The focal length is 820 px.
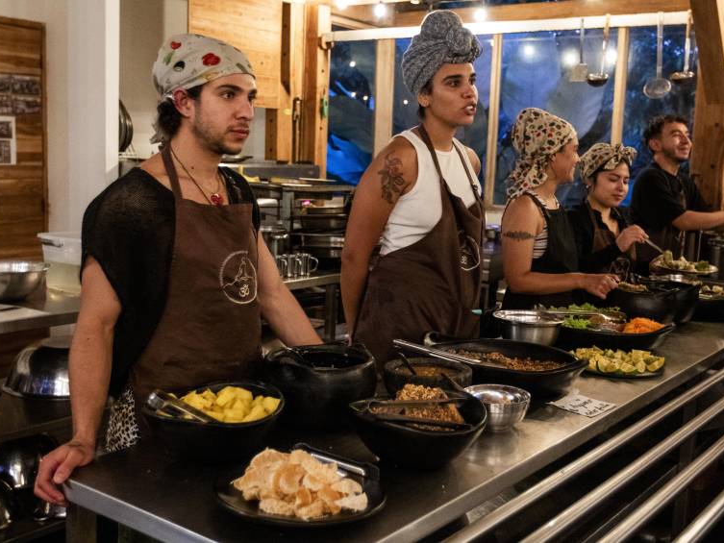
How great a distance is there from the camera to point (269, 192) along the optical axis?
566 cm

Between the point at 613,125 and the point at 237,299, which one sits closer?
the point at 237,299

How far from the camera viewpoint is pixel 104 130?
5775 mm

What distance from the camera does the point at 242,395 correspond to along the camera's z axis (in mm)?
1735

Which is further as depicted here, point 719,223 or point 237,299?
point 719,223

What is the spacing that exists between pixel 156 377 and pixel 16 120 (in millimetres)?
4653

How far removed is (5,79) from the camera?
5904mm

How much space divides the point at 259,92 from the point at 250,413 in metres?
6.61

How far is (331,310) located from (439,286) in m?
2.83

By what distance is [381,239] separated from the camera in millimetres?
2937

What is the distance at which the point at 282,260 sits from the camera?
500 centimetres

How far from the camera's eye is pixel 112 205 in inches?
79.1

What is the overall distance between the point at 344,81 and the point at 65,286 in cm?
663

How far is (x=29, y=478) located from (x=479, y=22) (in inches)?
246

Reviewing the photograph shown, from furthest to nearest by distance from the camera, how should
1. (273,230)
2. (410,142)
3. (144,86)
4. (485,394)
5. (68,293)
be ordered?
(144,86), (273,230), (68,293), (410,142), (485,394)

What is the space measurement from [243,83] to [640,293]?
75.8 inches

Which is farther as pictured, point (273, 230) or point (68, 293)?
point (273, 230)

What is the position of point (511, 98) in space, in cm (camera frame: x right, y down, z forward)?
(169, -196, 928)

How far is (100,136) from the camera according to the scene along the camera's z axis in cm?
579

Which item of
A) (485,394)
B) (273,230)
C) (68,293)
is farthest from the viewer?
(273,230)

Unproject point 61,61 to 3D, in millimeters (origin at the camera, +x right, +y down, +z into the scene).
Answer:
(-2213, -1548, 6025)

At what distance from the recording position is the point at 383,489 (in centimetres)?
151

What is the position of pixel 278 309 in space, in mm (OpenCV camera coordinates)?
(-245, 113, 2402)
